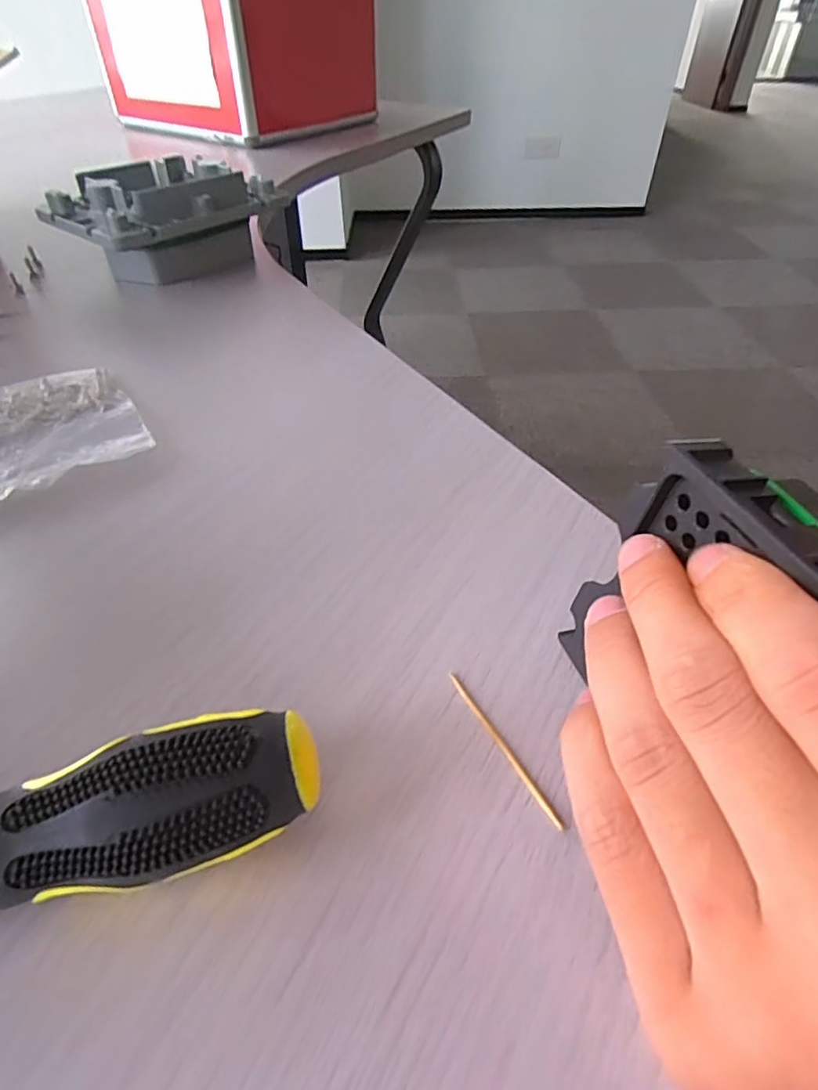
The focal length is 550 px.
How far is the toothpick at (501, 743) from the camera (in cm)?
16.0
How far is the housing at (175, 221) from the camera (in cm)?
42.0
